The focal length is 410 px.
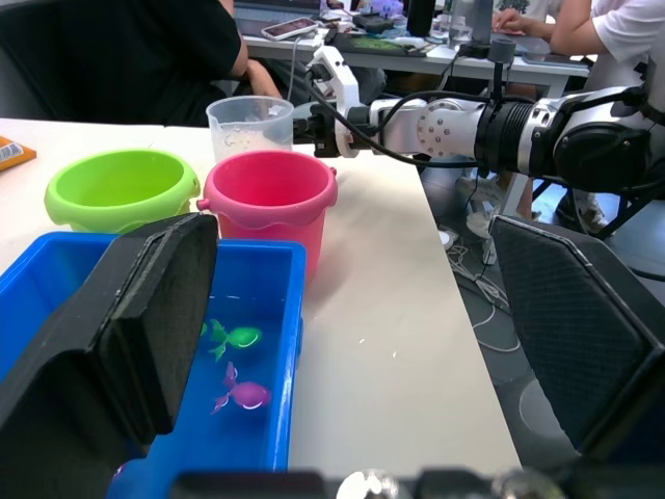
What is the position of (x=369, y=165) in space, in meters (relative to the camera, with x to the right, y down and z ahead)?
(0.055, -0.116, 0.582)

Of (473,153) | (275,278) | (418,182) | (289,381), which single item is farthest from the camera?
(418,182)

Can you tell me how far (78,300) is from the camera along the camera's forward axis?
0.060 m

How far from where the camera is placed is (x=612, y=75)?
104.0cm

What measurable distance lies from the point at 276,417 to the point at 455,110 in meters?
0.327

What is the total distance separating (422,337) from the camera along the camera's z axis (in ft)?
1.149

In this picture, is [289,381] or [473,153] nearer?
[289,381]

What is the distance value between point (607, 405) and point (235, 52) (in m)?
1.017

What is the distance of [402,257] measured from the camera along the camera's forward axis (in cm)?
42.9

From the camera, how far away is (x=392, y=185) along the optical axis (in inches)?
21.23

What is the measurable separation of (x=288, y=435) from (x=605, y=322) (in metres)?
0.173

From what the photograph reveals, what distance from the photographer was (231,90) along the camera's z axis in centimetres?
104.5

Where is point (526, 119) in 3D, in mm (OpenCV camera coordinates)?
(174, -114, 361)

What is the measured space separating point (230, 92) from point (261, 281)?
87.4 cm

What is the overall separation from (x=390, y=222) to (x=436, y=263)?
0.257 ft

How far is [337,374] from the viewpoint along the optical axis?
1.020 ft

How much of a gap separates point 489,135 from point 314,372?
0.870 feet

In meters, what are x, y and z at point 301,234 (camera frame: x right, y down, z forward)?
(-0.024, -0.011, 0.338)

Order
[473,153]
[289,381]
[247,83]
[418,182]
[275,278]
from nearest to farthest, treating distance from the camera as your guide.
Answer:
[289,381] → [275,278] → [473,153] → [418,182] → [247,83]

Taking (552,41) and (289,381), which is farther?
(552,41)

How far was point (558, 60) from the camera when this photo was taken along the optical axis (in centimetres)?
105.5

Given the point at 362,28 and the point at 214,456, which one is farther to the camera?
the point at 362,28

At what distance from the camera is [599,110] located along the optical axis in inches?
12.69
